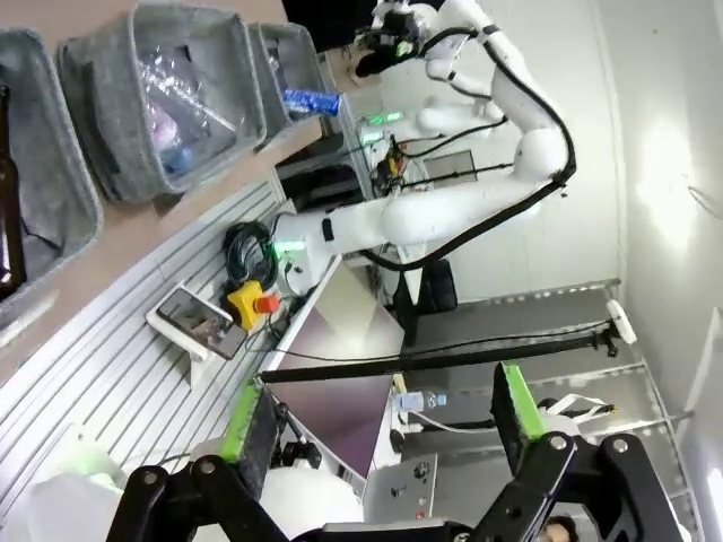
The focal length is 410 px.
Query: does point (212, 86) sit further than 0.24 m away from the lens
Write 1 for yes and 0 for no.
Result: 1
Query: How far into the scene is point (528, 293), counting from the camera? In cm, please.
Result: 407.9 cm
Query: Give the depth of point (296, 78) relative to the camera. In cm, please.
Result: 88.5 cm
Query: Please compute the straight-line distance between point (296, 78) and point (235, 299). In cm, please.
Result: 53.7 cm
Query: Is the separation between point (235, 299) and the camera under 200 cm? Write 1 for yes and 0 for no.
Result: 1
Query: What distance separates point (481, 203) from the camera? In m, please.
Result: 0.818 m
